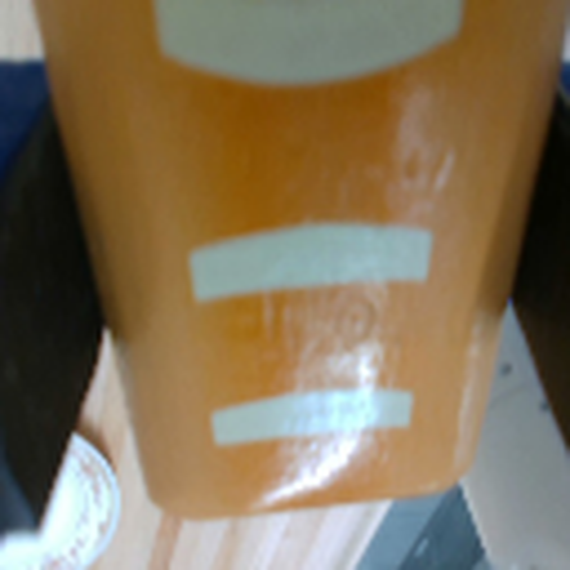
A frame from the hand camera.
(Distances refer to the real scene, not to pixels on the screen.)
Pixel column 91, row 505 from pixel column 118, row 541, distance? Tell me briefly.
Just about 66 millimetres.
Given 1000 millimetres, is pixel column 91, row 505 nearer the camera than that?
yes
Is it pixel column 109, row 367 or pixel column 118, row 541 that's closer to the camera? Answer in a sentence.
Pixel column 109, row 367 is closer.
